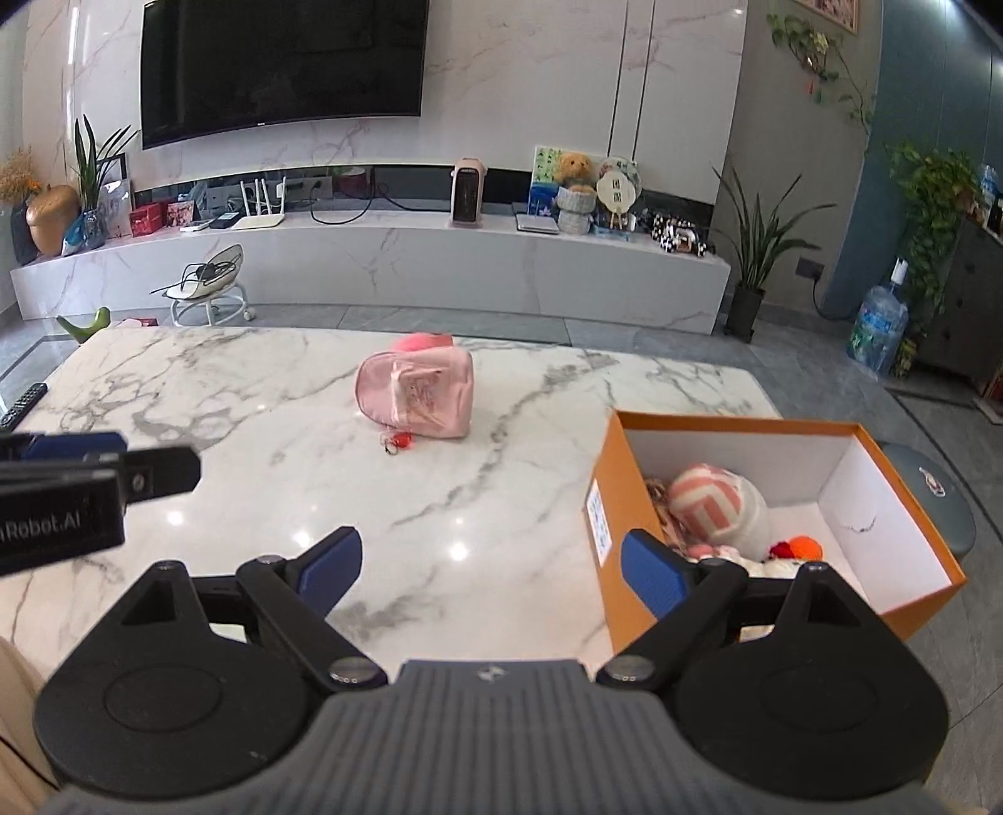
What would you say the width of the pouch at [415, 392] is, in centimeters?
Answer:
12.7 cm
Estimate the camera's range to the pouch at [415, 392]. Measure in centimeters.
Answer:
46.9 cm
